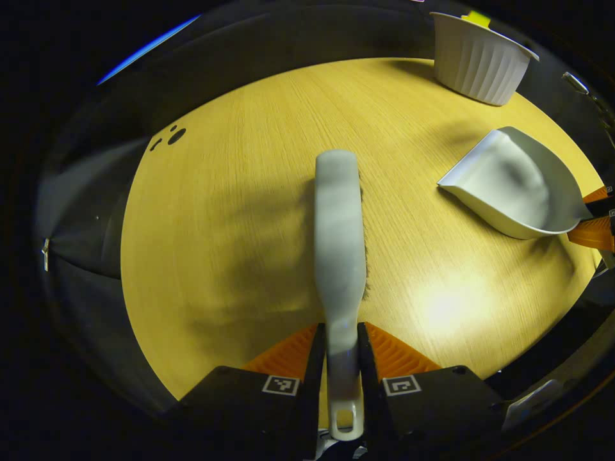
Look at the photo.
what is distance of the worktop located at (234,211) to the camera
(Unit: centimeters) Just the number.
24.0
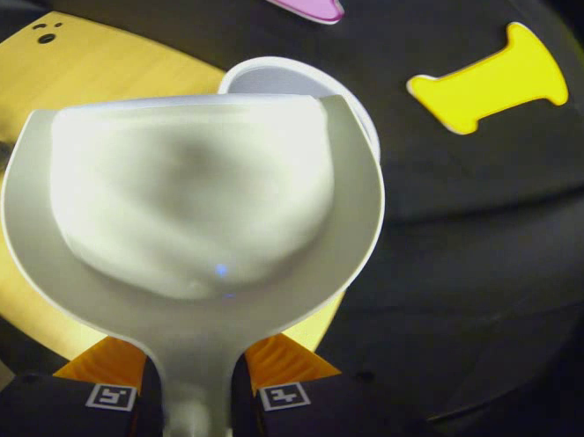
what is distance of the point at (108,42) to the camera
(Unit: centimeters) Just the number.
44.4
